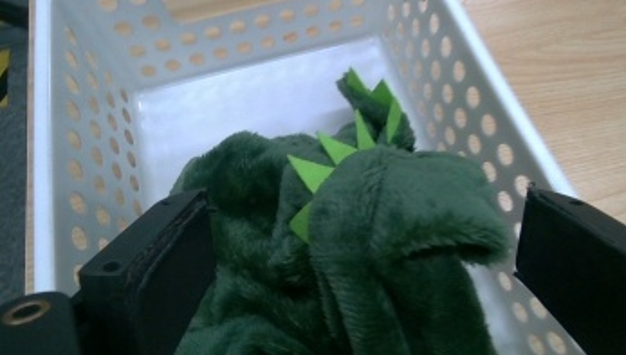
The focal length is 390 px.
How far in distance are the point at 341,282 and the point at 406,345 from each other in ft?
0.082

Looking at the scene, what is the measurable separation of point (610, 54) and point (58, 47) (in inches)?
12.03

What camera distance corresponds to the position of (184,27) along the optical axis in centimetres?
21.1

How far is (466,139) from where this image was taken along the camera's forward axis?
0.174 m

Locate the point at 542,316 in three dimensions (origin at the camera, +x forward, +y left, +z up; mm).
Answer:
(151, -91, -55)

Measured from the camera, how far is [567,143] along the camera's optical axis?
0.716ft

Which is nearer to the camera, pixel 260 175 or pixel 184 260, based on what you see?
pixel 184 260

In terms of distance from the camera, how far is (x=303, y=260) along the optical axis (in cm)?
12.6

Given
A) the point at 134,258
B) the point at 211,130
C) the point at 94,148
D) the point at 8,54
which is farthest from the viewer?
the point at 8,54

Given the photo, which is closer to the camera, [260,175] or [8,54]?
[260,175]

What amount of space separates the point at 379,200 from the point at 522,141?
6.6 cm

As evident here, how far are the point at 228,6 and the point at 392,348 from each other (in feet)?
0.799

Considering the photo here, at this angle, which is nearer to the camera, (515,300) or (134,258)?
(134,258)

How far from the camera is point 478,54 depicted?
153mm

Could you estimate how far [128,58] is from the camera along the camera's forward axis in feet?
0.714

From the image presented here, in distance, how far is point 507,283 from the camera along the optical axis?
170 millimetres

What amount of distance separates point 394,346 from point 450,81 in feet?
0.400

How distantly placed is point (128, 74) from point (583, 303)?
0.765 ft

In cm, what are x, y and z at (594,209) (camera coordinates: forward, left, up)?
(8.0, -5.9, -0.7)

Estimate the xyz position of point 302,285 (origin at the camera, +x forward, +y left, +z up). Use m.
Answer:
(0.128, 0.003, -0.036)

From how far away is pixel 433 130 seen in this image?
203 millimetres

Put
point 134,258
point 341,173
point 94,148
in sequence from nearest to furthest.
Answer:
point 134,258
point 341,173
point 94,148

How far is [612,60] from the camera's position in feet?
0.791
